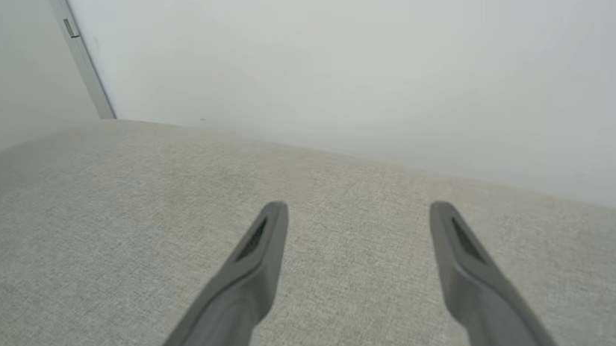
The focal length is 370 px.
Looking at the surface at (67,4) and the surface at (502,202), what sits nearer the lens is the surface at (502,202).
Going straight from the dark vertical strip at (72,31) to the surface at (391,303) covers 86.0 cm.
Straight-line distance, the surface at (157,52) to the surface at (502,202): 65.9 cm.
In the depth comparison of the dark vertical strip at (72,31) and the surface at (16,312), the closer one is the surface at (16,312).
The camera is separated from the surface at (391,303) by 21.0 cm.
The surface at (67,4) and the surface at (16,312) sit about 74.0 cm from each other.
